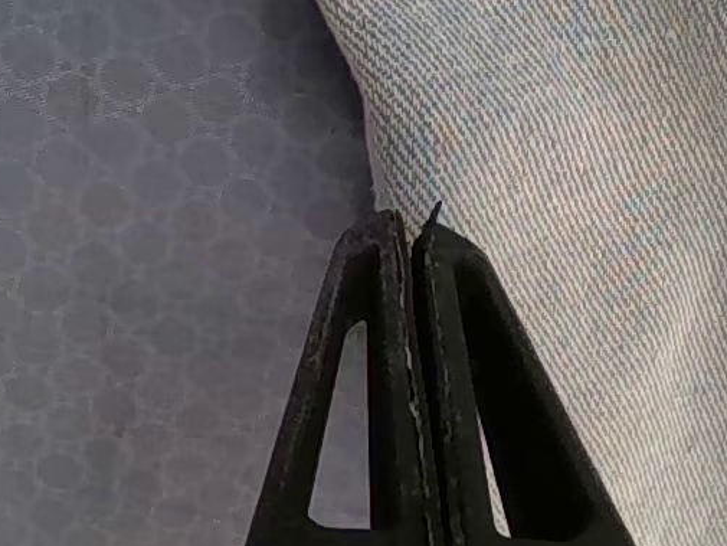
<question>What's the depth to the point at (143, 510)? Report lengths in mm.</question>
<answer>Roughly 157 mm.</answer>
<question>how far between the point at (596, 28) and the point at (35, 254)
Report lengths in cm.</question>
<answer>My estimate is 9.0 cm.</answer>
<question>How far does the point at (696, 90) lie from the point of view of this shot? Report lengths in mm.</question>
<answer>I'd say 149 mm.</answer>
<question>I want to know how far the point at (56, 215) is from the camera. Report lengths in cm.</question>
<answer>The depth is 13.4 cm.</answer>
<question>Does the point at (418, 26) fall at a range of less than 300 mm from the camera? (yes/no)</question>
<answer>Yes</answer>
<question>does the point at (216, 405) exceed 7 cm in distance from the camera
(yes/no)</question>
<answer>Yes</answer>
